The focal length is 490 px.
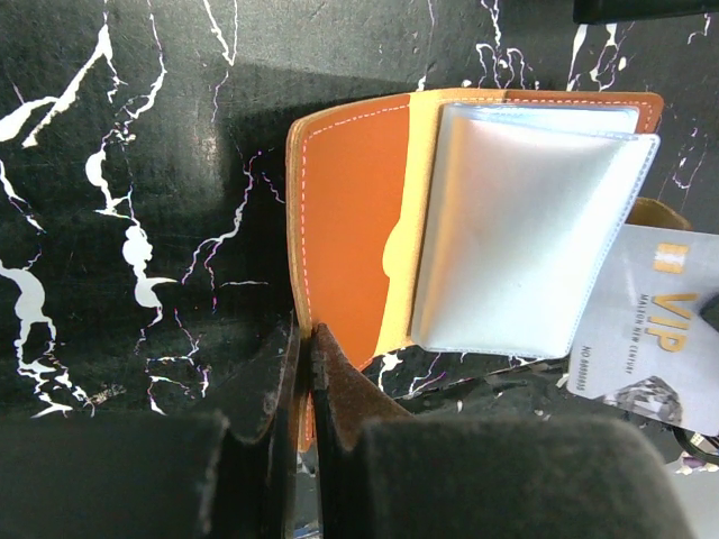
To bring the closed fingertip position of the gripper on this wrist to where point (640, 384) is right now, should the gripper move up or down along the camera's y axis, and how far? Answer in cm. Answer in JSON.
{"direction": "down", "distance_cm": 2.7}

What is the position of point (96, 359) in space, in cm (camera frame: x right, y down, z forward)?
(-8.7, 3.0, 15.2)

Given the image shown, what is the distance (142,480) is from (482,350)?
0.179 metres

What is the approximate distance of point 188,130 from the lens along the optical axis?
13.4cm

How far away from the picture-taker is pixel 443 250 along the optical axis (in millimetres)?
179

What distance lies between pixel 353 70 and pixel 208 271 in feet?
0.256

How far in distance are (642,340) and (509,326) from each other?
0.175 ft

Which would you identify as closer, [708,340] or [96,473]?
[96,473]

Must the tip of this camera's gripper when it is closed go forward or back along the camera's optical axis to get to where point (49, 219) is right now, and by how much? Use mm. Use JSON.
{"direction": "back", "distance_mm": 21}

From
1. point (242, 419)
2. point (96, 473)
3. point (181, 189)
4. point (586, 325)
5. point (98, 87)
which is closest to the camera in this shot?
point (96, 473)

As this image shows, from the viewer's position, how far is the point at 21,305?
13.3 centimetres

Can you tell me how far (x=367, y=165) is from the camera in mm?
143

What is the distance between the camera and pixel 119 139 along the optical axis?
12.6cm

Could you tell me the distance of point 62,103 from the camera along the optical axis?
116 mm

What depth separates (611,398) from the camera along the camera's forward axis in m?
0.214

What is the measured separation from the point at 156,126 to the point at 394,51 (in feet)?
0.248

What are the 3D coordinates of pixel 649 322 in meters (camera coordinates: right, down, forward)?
(0.109, 0.020, 0.193)

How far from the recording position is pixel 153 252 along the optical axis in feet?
0.474

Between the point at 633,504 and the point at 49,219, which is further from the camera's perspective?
the point at 49,219

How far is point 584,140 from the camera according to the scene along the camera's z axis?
0.162 meters

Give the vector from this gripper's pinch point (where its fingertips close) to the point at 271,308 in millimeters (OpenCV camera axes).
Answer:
(-15, -5, 26)

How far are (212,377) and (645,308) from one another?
0.539 feet

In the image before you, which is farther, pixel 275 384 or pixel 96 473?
pixel 275 384

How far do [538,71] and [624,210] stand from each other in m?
0.057

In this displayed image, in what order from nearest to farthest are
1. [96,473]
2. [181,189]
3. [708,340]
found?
[96,473] < [181,189] < [708,340]

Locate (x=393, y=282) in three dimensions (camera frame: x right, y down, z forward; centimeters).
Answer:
(1.2, 0.5, 18.3)

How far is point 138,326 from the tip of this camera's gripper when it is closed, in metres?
0.056
